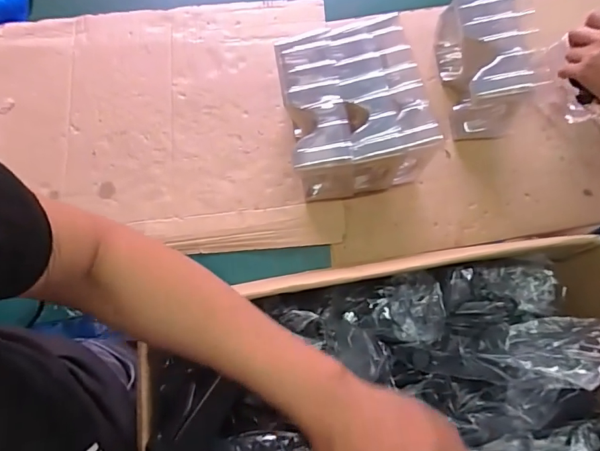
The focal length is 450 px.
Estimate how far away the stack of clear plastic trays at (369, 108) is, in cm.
58.6
